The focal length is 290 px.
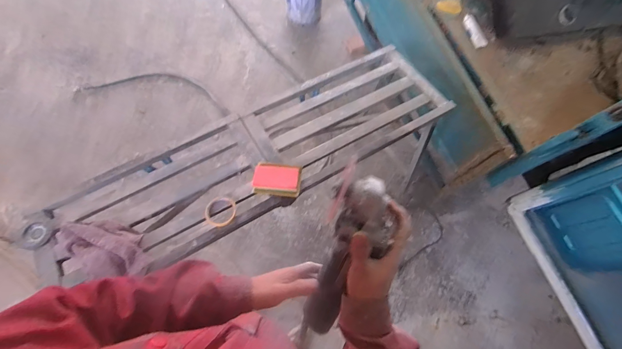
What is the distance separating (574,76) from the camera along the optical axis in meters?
1.123

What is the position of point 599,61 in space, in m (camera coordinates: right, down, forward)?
(1.163, -0.455, 1.154)

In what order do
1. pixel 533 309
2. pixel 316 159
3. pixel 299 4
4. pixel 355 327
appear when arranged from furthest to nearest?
pixel 299 4, pixel 533 309, pixel 316 159, pixel 355 327

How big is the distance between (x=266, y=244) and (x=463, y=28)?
1.351 meters

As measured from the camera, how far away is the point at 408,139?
161.3cm

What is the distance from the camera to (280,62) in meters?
1.956

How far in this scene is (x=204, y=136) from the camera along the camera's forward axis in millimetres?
972

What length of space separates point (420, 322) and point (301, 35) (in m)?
1.992

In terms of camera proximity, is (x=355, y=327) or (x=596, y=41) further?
(x=596, y=41)

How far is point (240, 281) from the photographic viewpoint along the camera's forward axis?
0.431 meters

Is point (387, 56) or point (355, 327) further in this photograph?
point (387, 56)

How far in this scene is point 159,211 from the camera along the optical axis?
0.877 metres

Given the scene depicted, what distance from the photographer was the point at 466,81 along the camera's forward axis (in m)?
1.144

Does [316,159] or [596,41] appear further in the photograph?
[596,41]

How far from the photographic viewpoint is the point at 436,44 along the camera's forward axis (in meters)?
1.249

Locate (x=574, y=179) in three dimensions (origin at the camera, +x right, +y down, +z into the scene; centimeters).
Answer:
(87.3, 1.6, 94.8)

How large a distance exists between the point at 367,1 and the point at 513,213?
1.474 m

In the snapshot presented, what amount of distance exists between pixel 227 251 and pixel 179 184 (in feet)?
2.233

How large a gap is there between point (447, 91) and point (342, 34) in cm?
116.9

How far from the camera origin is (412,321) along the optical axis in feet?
4.734

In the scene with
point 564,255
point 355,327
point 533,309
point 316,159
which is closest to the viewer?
point 355,327

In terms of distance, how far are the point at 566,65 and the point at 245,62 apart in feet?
5.635

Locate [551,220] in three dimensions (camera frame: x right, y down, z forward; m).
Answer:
(0.933, 0.179, 1.111)
